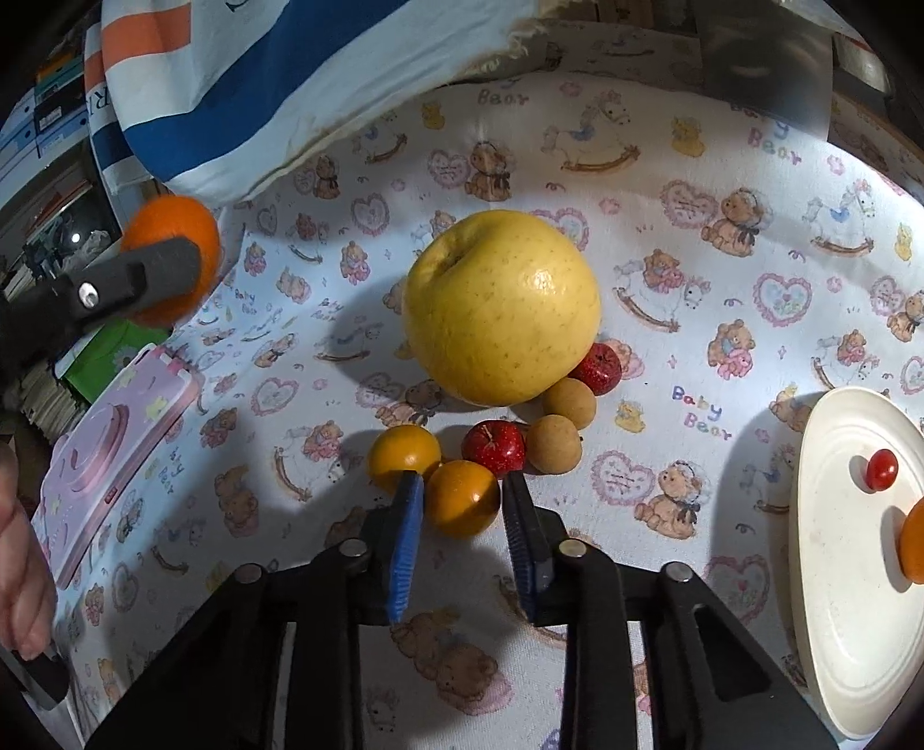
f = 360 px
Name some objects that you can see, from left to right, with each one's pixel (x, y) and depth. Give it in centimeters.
dark red fruit: [498, 446], 13.4 cm
yellow pomelo: [500, 307], 11.3 cm
brown longan: [553, 443], 13.1 cm
brown longan: [572, 399], 14.5 cm
dark red fruit: [600, 370], 15.3 cm

